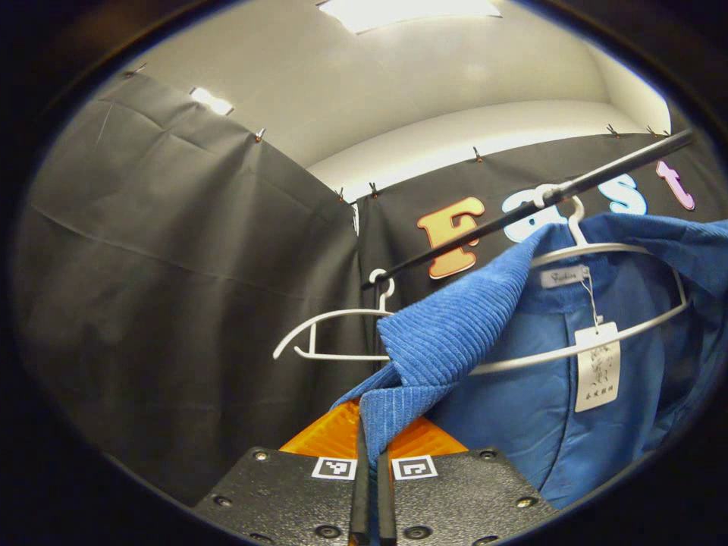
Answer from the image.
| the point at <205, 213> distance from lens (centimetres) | 53.4 |
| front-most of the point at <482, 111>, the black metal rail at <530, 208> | black metal rail at <530, 208> |
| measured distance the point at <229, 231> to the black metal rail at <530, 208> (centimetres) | 67.8 |
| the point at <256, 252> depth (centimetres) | 65.9 |
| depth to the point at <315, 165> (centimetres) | 242.9 |
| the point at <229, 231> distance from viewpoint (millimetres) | 592 |
